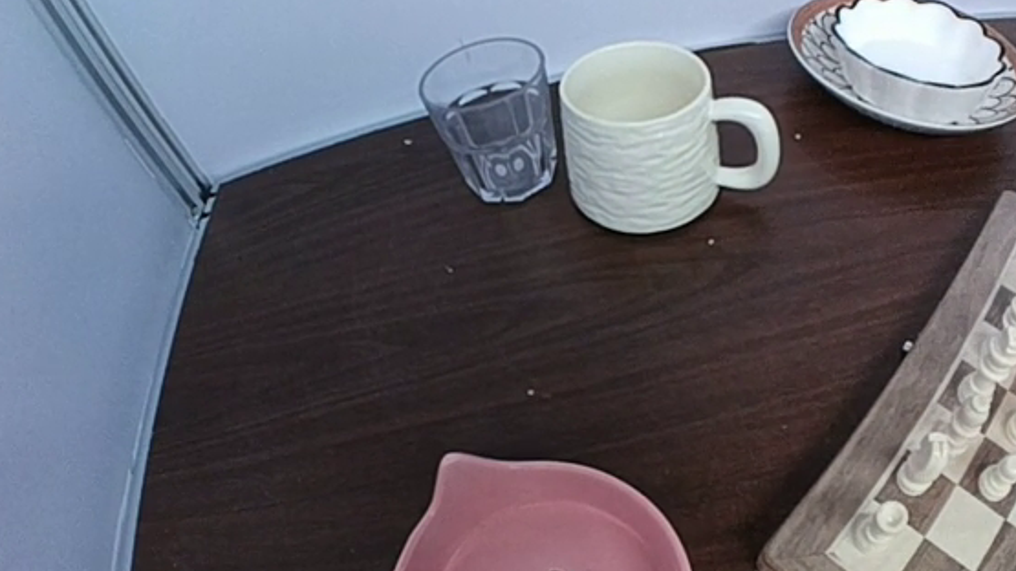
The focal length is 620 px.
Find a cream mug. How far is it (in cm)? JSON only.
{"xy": [641, 136], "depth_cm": 32.4}
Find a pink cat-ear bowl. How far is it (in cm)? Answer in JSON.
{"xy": [495, 557], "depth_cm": 27.3}
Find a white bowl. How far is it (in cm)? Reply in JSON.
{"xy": [912, 44], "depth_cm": 42.0}
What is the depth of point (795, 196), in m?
0.379
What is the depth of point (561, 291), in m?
0.371
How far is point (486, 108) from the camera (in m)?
0.358
